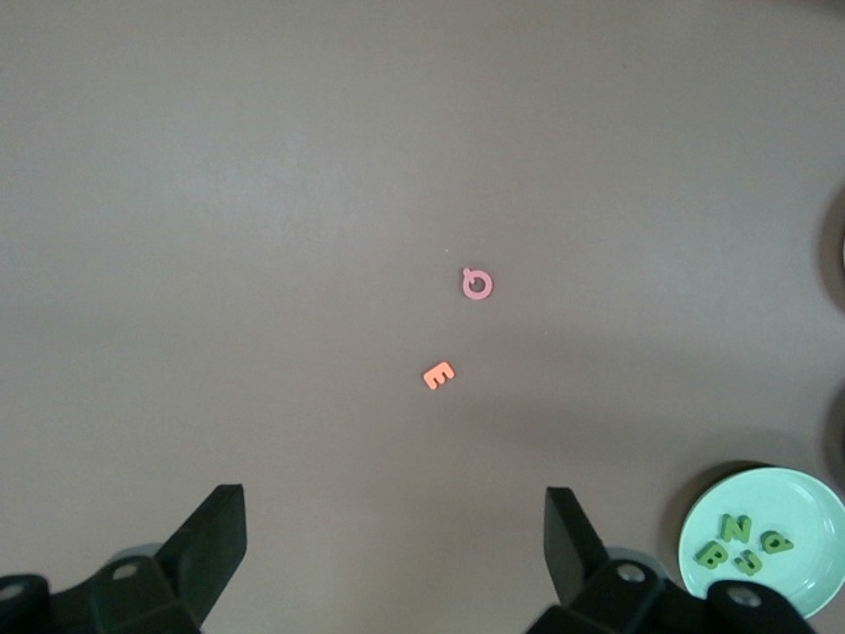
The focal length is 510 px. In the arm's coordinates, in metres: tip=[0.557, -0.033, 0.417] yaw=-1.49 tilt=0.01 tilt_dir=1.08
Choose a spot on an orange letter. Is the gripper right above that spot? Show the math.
Orange letter: pixel (441, 373)
Spot straight below the gripper: (421, 346)
Error right in the picture: about 0.022 m
Error up in the picture: about -0.031 m
Picture right, in the arm's axes = (cos(yaw), sin(yaw)) = (cos(-1.49), sin(-1.49)) = (0.081, -0.997)
Picture up, in the arm's axes = (-sin(yaw), cos(yaw)) = (0.997, 0.081)
Move = error right * picture right + error up * picture up = 0.022 * (0.081, -0.997) + (-0.031) * (0.997, 0.081) = (-0.029, -0.024) m
Target = tip + move = (0.557, -0.033) + (-0.029, -0.024) = (0.528, -0.057) m
Distance to move = sqrt((-0.029)^2 + (-0.024)^2) = 0.038 m
Lined up (within 0.02 m)? 0.038 >= 0.02, so no
